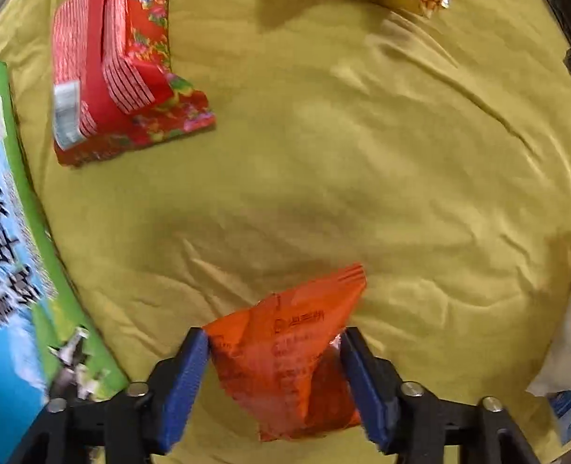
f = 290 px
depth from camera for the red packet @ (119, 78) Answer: 84mm
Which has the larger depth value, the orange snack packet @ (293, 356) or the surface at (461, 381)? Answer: the surface at (461, 381)
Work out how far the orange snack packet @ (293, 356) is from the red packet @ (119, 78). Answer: 121mm
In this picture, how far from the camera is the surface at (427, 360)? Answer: 119mm
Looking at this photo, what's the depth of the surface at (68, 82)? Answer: 84mm
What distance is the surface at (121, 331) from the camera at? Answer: 136mm
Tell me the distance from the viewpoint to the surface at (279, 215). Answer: 118mm
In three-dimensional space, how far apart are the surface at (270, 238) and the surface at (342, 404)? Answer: 76mm
